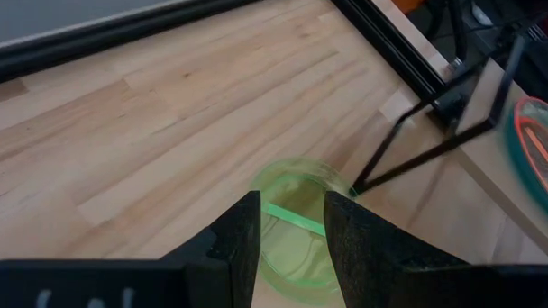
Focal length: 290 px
1. Tell me the distance from the viewpoint to the spot at [1, 167].
23.1 centimeters
2. Which is closer: the spot at [244, 149], the spot at [310, 111]?
The spot at [244, 149]
3. Would the lime plate at [296, 240] be more than 50 centimeters from the camera in this shot?
No
4. As seen in the photo, which lies farther from the camera: the spot at [415, 82] or the spot at [232, 131]?
The spot at [415, 82]
5. Report the depth value at the spot at [93, 150].
26.6 centimeters
6. What's the camera depth reading for the spot at [486, 104]?
27.9 centimeters
7. What is the distance between the lime plate at [296, 240] and the spot at [1, 167], measured point to point?
27.1 centimeters
8. How far is the spot at [93, 150] away from the spot at [232, 131]?
14.2 centimeters
